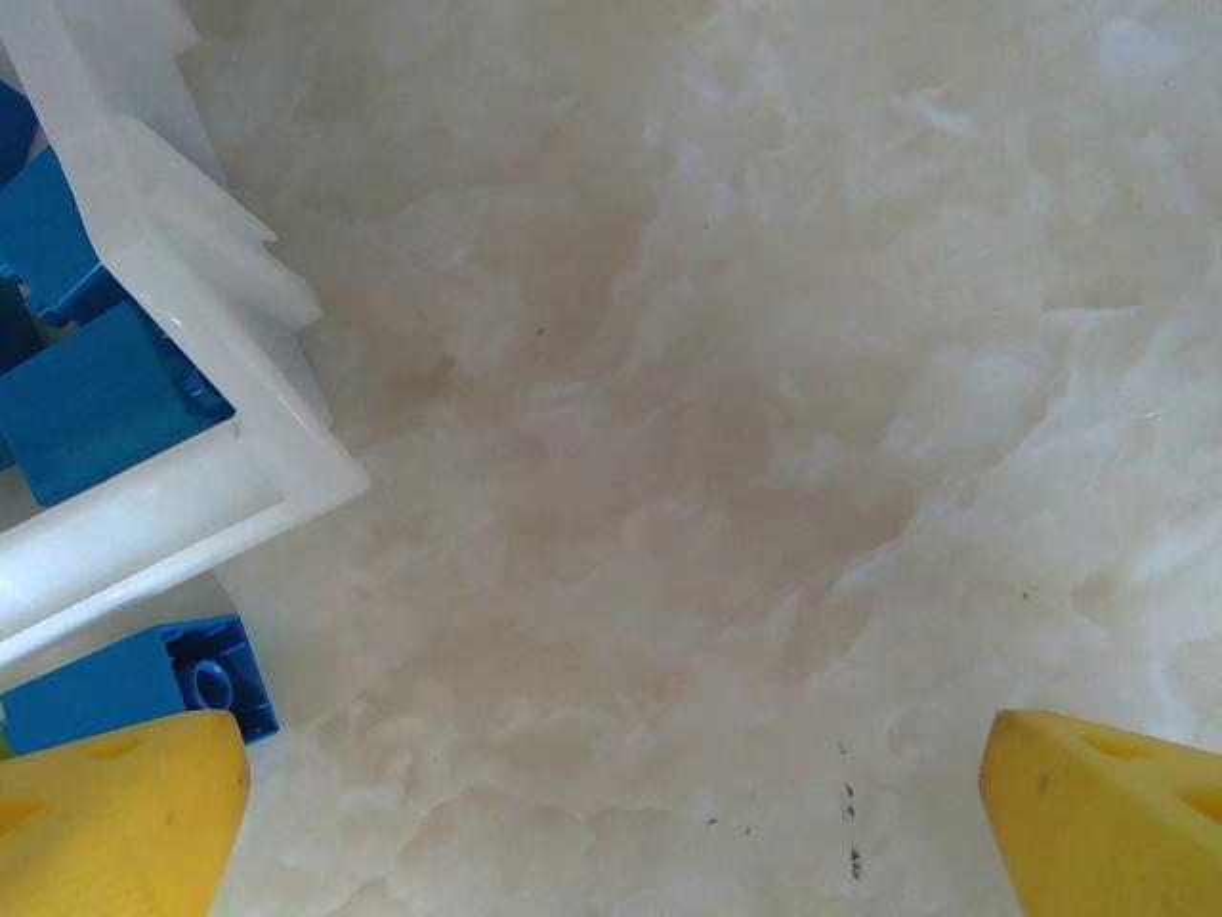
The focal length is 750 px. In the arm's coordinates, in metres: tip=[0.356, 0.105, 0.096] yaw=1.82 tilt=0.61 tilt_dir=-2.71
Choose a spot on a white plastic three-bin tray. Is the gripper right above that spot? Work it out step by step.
White plastic three-bin tray: pixel (96, 67)
Where the gripper would land: (657, 666)
Offset right in the picture: about -0.090 m
Offset up in the picture: about 0.108 m
Picture right, in the arm's axes = (cos(yaw), sin(yaw)) = (cos(1.82), sin(1.82)) = (-0.247, 0.969)
Picture up, in the arm's axes = (-sin(yaw), cos(yaw)) = (-0.969, -0.247)
Move = offset right * picture right + offset up * picture up = -0.090 * (-0.247, 0.969) + 0.108 * (-0.969, -0.247) = (-0.082, -0.114) m
Goal = tip + move = (0.356, 0.105) + (-0.082, -0.114) = (0.274, -0.009) m
Distance to move = sqrt((-0.082)^2 + (-0.114)^2) = 0.140 m
Lined up (within 0.02 m)? 0.140 >= 0.02, so no
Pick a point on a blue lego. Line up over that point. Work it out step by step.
Blue lego: pixel (172, 669)
Where the gripper would land: (657, 666)
Offset right in the picture: about -0.107 m
Offset up in the picture: about 0.000 m
Picture right, in the arm's axes = (cos(yaw), sin(yaw)) = (cos(1.82), sin(1.82)) = (-0.247, 0.969)
Picture up, in the arm's axes = (-sin(yaw), cos(yaw)) = (-0.969, -0.247)
Move = offset right * picture right + offset up * picture up = -0.107 * (-0.247, 0.969) + 0.000 * (-0.969, -0.247) = (0.026, -0.104) m
Goal = tip + move = (0.356, 0.105) + (0.026, -0.104) = (0.382, 0.001) m
Distance to move = sqrt(0.026^2 + (-0.104)^2) = 0.107 m
Lined up to begin with (within 0.02 m)? 0.107 >= 0.02, so no
